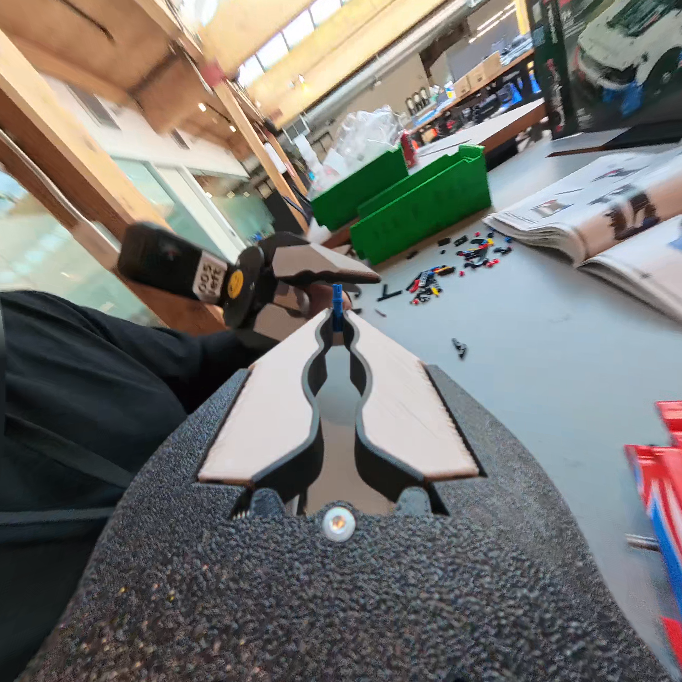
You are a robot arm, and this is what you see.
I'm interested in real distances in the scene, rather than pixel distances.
What is the distance between pixel <58, 472> and pixel <96, 212>, measured point to point?
Answer: 34.1 inches.
does pixel <58, 472> sit further than 3.6 inches away from the lens
Answer: Yes.
Work out how far pixel <96, 212> is from the camera's viewpoint.
Answer: 31.4 inches.
Pixel <20, 218> and pixel <420, 144>: which of them is farther from the lens?
Answer: Pixel <420, 144>.
Please report the distance between the lens and pixel <164, 154>.
Answer: 170.3 inches.
How far does the camera sit from pixel <586, 409>?
Answer: 7.6 inches.
